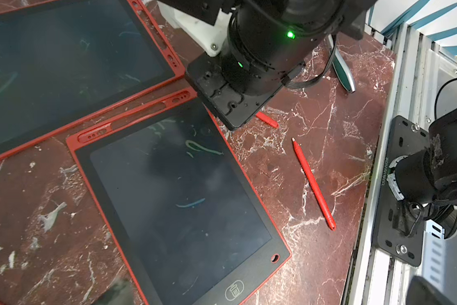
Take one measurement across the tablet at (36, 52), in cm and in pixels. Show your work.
Actual size ≈ 14.3 cm
Edge pixels: (17, 9), (69, 126)
Apparent size = √((69 - 17)² + (126 - 9)²) = 128 px
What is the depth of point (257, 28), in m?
0.166
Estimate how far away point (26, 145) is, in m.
0.263
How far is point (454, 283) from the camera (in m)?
0.374
